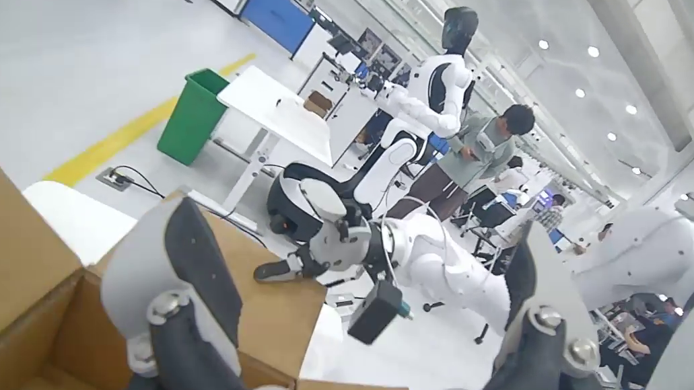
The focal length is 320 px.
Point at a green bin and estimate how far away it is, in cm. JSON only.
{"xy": [197, 112], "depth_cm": 169.5}
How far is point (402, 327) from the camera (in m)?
2.080
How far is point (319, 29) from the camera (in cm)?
733.4
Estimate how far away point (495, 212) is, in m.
4.701
